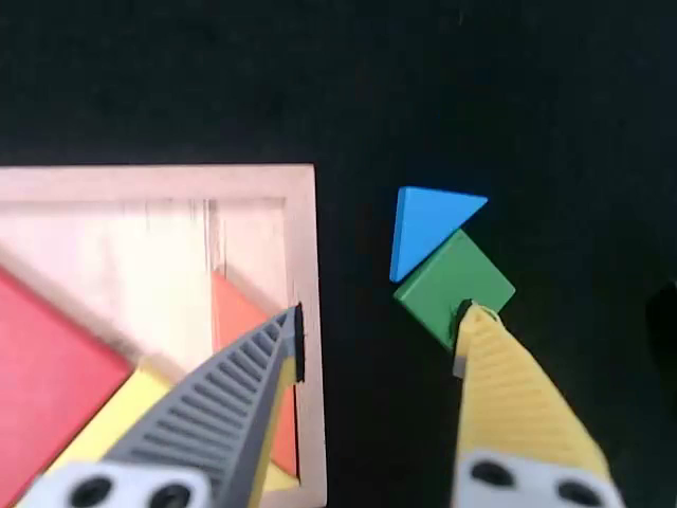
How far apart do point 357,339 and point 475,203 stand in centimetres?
6.7

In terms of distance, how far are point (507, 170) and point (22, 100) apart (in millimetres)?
168

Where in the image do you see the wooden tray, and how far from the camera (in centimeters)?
(305, 266), 16.6 centimeters

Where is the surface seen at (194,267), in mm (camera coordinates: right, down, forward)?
(-44, 6, 160)

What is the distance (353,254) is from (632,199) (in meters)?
0.13

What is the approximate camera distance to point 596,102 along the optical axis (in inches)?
7.74

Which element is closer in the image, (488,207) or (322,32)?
(322,32)

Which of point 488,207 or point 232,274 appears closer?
point 232,274

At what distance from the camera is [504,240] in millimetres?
191

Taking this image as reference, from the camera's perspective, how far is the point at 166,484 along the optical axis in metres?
0.07

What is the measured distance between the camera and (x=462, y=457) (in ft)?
0.25

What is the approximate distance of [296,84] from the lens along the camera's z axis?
0.540ft

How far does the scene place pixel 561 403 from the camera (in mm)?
93

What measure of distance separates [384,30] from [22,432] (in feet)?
0.57

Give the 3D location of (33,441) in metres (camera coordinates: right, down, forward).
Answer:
(-0.089, 0.058, 0.145)

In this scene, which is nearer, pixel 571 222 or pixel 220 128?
pixel 220 128

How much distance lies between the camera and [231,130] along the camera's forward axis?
0.16 metres

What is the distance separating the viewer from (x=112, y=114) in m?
0.15
